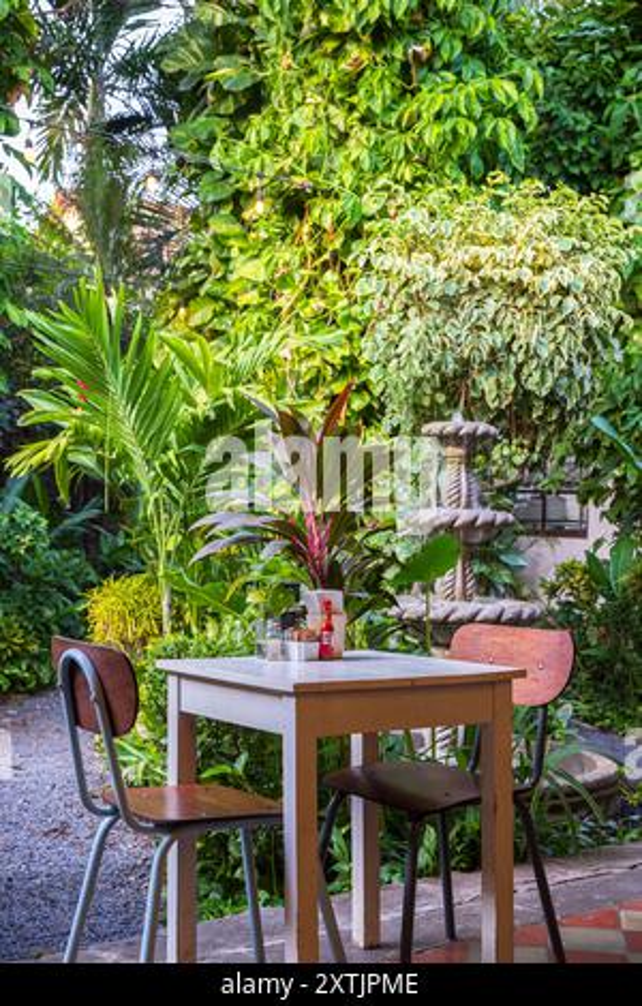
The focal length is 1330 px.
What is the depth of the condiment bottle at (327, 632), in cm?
306.8
